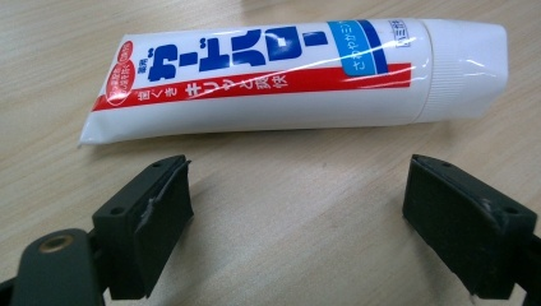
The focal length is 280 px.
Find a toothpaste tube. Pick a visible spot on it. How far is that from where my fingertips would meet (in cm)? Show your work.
Where the fingertips would meet: at (294, 171), depth ≈ 11.4 cm
Toothpaste tube: at (393, 72), depth ≈ 9.5 cm
Ahead = object depth - fingertip depth = 9.5 - 11.4 = -1.9 cm
Right of the fingertips ≈ 3.3 cm
Down from the fingertips ≈ -3.5 cm
Total distance = sqrt(ahead^2 + right^2 + down^2) = sqrt((-1.9)^2 + 3.3^2 + (-3.5)^2) = 5.2 cm
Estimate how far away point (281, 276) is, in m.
0.094
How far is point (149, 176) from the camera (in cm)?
7.5
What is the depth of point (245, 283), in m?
0.093
